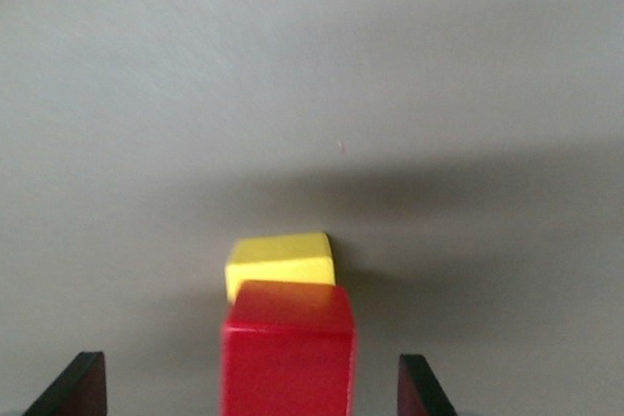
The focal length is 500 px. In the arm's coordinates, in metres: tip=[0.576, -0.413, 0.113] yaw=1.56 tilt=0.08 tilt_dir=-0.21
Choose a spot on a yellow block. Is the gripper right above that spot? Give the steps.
Yellow block: pixel (299, 257)
Spot straight below the gripper: (258, 328)
Offset right in the image ≈ 0.017 m
Offset up in the image ≈ 0.010 m
Image right, in the arm's axes = (cos(yaw), sin(yaw)) = (cos(1.56), sin(1.56)) = (0.011, 1.000)
Image up, in the arm's axes = (-sin(yaw), cos(yaw)) = (-1.000, 0.011)
Move = offset right × image right + offset up × image up = 0.017 × (0.011, 1.000) + 0.010 × (-1.000, 0.011) = (-0.010, 0.017) m
New position = tip + move = (0.576, -0.413) + (-0.010, 0.017) = (0.566, -0.396) m
Length of the move = √((-0.010)² + 0.017²) = 0.01972 m
Lined up (within 0.02 m)? 0.01972 < 0.02, so yes
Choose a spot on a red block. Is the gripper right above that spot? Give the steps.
Red block: pixel (290, 338)
Spot straight below the gripper: (258, 328)
Offset right in the image ≈ 0.012 m
Offset up in the image ≈ -0.003 m
Image right, in the arm's axes = (cos(yaw), sin(yaw)) = (cos(1.56), sin(1.56)) = (0.011, 1.000)
Image up, in the arm's axes = (-sin(yaw), cos(yaw)) = (-1.000, 0.011)
Move = offset right × image right + offset up × image up = 0.012 × (0.011, 1.000) + (-0.003) × (-1.000, 0.011) = (0.003, 0.012) m
New position = tip + move = (0.576, -0.413) + (0.003, 0.012) = (0.579, -0.401) m
Length of the move = √(0.003² + 0.012²) = 0.012 m
Lined up (within 0.02 m)? 0.012 < 0.02, so yes
